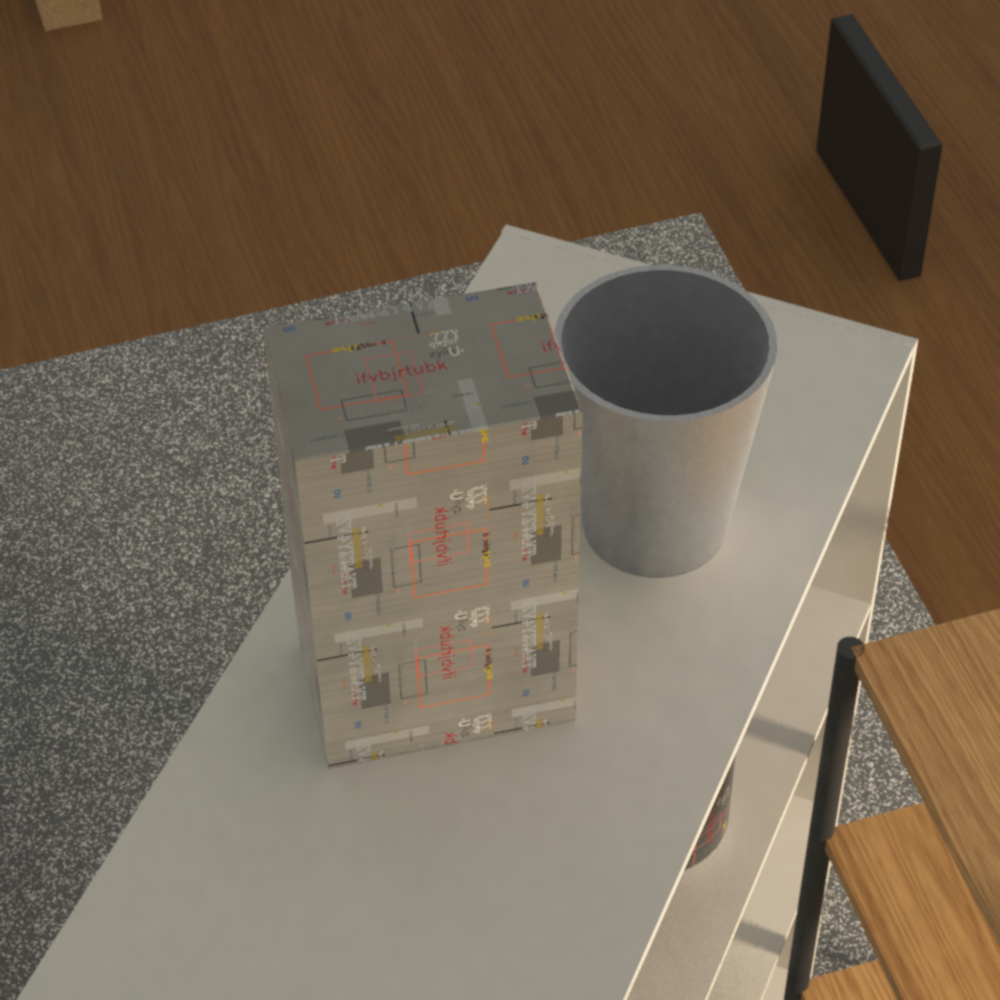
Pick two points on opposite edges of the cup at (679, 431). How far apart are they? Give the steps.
True size ≈ 12.4 cm
Opposite edges: (655, 265), (699, 566)
Apparent size = √((699 − 655)² + (566 − 265)²) = 304 px
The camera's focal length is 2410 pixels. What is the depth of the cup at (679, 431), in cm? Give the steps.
Depth = focal length × true size ÷ apparent size = 2410 × 12.4 ÷ 304 = 98.3 cm
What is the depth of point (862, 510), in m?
1.150
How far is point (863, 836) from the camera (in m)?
1.180
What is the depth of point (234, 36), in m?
3.435
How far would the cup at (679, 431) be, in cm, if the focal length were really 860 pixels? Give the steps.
Depth = focal length × true size ÷ apparent size = 860 × 12.4 ÷ 304 = 35.1 cm
